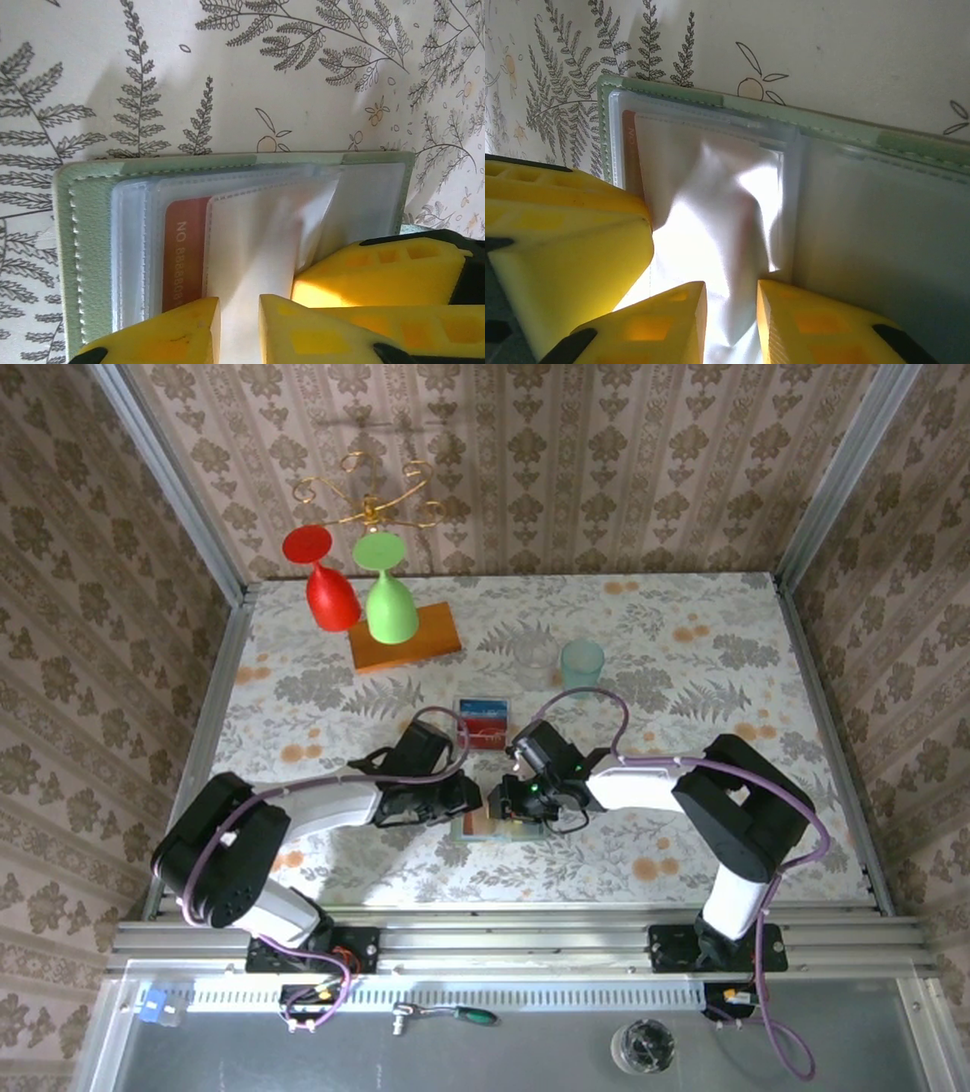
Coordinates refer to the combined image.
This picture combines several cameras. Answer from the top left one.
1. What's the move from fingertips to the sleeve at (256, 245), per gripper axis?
Travel 0.5 centimeters to the right, 1.3 centimeters up and 1.6 centimeters forward.
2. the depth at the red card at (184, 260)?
8.5 centimeters.
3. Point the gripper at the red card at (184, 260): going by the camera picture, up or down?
It has to go up to point at the red card at (184, 260).
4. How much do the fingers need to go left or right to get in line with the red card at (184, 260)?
Best guess: 1.5 centimeters to the left.
